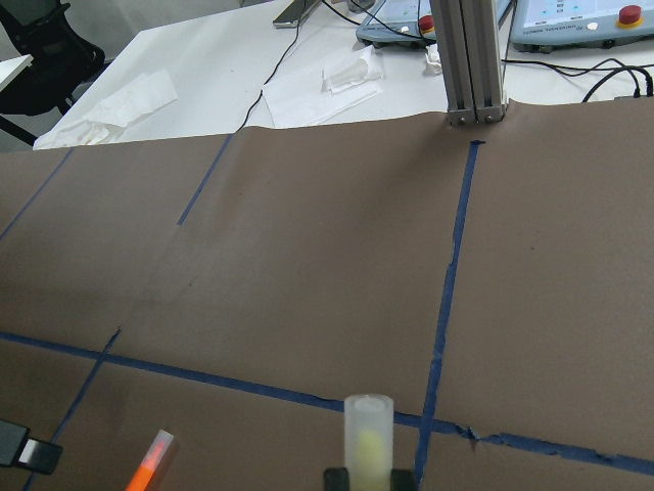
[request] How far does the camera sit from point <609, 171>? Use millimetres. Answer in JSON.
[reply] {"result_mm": 484}
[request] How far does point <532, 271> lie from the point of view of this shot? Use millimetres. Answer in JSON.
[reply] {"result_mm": 446}
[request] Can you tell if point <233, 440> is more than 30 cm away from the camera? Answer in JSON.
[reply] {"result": true}
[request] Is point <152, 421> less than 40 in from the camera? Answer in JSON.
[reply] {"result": true}
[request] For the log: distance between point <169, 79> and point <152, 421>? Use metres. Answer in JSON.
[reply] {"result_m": 1.002}
